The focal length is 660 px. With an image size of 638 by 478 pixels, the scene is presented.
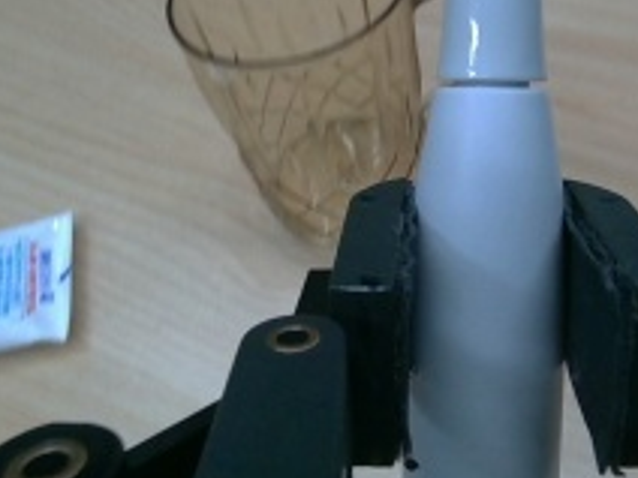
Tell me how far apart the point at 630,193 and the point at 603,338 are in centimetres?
19.0

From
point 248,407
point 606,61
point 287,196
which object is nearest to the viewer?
point 248,407

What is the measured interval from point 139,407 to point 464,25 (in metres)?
0.199

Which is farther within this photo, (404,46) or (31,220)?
(31,220)

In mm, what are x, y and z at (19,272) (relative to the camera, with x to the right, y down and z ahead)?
(-116, 12, 280)

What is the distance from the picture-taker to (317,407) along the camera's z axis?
0.062 m

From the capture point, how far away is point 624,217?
0.285 ft

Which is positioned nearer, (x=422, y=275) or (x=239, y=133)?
(x=422, y=275)

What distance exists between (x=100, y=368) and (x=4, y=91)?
0.612ft

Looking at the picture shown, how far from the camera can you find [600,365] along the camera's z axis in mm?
79

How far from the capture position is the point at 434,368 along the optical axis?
0.310 ft

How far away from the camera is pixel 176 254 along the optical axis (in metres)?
0.282

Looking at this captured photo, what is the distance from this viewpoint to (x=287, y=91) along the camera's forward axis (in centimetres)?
20.1

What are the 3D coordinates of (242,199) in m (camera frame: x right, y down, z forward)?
(-0.032, -0.017, 0.289)

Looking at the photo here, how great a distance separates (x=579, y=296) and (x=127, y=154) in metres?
0.269

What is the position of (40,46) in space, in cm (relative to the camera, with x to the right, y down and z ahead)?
(-15.2, -10.8, 38.4)

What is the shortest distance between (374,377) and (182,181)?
238mm

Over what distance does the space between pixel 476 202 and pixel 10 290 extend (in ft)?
0.761

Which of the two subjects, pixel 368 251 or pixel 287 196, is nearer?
pixel 368 251

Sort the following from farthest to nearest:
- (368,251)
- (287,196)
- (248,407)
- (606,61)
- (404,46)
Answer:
(606,61) > (287,196) > (404,46) > (368,251) > (248,407)

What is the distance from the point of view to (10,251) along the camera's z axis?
0.285 meters

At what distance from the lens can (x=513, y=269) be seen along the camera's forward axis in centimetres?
8.9

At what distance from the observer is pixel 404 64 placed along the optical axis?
0.212 meters
